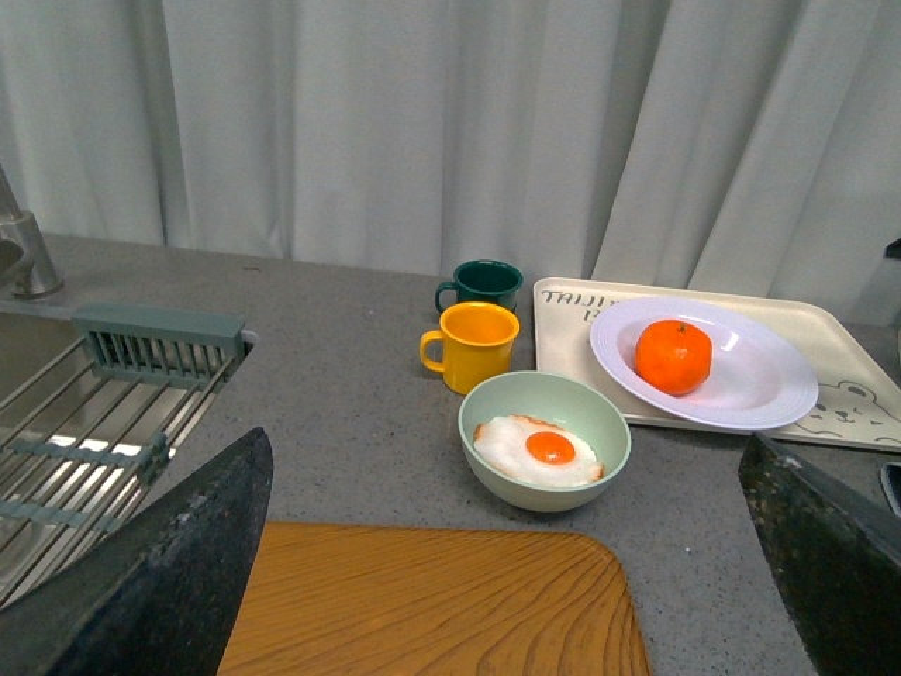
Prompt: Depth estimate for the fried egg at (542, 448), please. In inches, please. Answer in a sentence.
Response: In camera coordinates, the fried egg at (542, 448) has a depth of 17.9 inches.

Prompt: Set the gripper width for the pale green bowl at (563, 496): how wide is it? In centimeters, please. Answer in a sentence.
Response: For the pale green bowl at (563, 496), the width is 12.7 centimeters.

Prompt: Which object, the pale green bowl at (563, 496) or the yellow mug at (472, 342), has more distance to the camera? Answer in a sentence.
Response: For the pale green bowl at (563, 496) versus the yellow mug at (472, 342), the deeper object is the yellow mug.

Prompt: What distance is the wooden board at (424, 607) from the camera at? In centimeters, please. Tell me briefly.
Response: The wooden board at (424, 607) sits 34.8 centimeters from the camera.

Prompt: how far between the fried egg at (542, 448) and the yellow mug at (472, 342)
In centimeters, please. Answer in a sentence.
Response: The distance of the fried egg at (542, 448) from the yellow mug at (472, 342) is about 11.5 centimeters.

